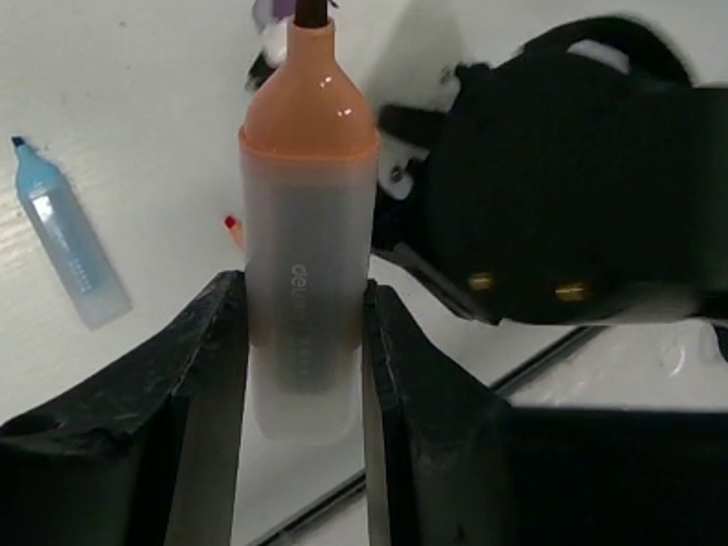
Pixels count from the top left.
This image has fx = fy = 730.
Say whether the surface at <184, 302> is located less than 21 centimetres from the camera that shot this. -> no
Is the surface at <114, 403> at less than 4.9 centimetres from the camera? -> no
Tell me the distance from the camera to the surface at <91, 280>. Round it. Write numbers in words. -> thirty-six centimetres
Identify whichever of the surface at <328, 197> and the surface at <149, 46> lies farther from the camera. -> the surface at <149, 46>
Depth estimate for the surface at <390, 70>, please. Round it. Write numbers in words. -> nineteen centimetres
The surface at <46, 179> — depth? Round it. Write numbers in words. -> thirty-five centimetres
